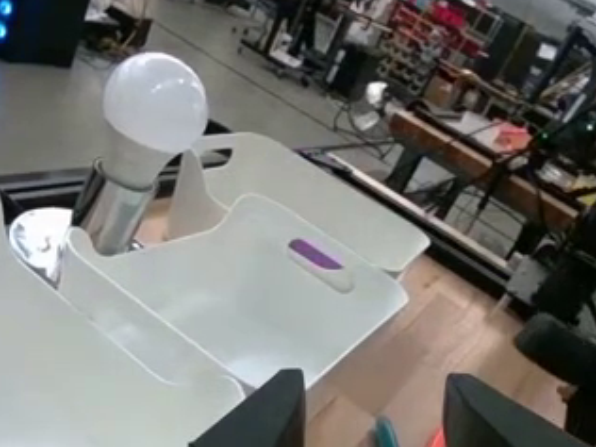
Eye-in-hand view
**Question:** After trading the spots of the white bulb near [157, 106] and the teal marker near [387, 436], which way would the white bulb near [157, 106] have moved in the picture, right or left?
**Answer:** right

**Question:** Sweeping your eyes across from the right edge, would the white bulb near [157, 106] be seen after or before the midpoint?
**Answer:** after

